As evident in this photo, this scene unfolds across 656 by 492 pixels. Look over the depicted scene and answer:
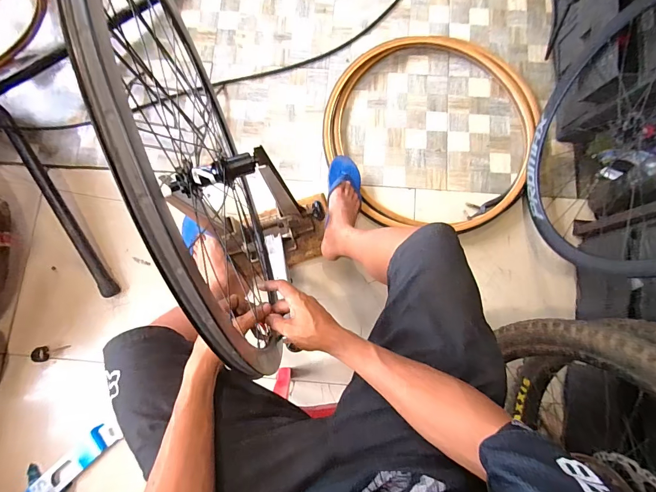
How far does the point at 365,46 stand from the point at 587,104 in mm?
695

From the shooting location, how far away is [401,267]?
56.7 centimetres

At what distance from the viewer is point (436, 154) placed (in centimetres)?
109.7

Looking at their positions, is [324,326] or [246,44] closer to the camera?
[324,326]

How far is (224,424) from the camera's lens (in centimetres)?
48.9

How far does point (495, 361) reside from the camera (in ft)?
1.619

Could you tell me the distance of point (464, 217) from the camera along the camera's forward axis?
1.047 metres

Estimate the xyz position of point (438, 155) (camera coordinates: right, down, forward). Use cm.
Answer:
(35.4, -28.9, 109.8)

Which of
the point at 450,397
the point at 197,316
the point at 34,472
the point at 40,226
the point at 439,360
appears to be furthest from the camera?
the point at 40,226

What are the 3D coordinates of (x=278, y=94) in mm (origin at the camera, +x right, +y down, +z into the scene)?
(-164, -501, 1140)

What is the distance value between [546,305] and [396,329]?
2.344ft

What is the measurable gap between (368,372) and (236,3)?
51.32 inches

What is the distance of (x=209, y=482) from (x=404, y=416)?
0.247m

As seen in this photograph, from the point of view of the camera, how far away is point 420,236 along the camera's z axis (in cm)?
55.3

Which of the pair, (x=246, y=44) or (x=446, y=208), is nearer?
(x=446, y=208)

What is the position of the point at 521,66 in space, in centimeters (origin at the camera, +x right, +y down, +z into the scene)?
(65.1, -60.3, 115.3)

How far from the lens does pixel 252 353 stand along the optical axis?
399 mm

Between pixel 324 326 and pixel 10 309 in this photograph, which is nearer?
pixel 324 326

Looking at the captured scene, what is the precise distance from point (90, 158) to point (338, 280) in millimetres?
873

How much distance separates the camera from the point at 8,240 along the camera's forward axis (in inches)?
42.42

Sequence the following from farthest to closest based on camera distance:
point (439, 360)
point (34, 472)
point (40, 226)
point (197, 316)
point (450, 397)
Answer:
point (40, 226), point (34, 472), point (439, 360), point (450, 397), point (197, 316)

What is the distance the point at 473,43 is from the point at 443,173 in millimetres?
481

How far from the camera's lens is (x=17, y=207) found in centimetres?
109.0
